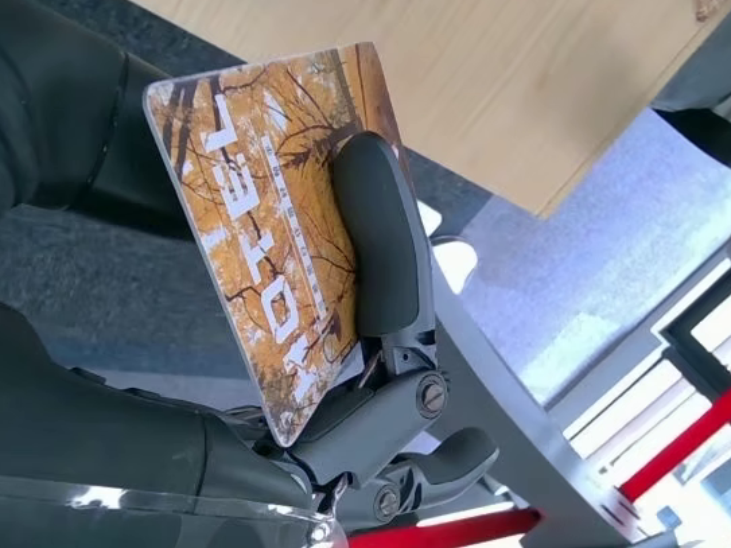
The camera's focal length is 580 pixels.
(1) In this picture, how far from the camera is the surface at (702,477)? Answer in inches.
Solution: 132.6 in.
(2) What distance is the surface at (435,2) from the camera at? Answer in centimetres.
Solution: 35.7 cm.
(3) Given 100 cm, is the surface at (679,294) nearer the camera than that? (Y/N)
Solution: N.
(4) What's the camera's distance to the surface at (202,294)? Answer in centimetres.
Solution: 153.2 cm.
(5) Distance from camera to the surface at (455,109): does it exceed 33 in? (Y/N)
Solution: N.
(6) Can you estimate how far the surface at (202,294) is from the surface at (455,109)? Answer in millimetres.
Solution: 1226 mm.
